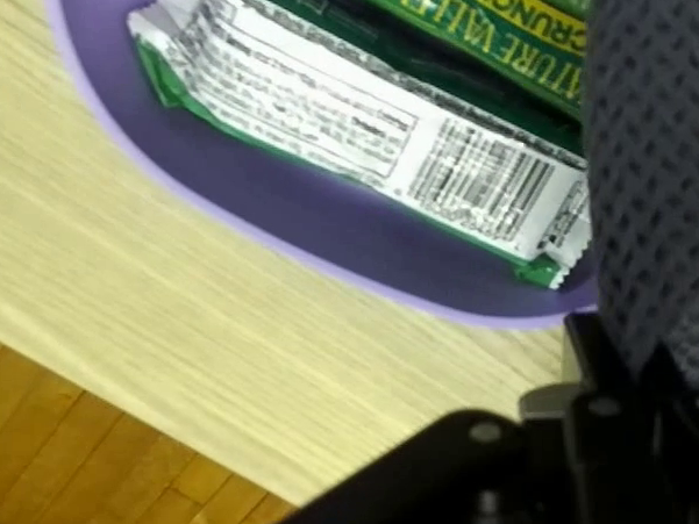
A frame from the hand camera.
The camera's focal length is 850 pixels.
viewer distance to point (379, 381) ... 0.29 m
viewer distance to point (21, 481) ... 1.28 m
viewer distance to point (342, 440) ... 0.30 m
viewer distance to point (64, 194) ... 0.27 m
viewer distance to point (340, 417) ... 0.29 m
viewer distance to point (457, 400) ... 0.29 m
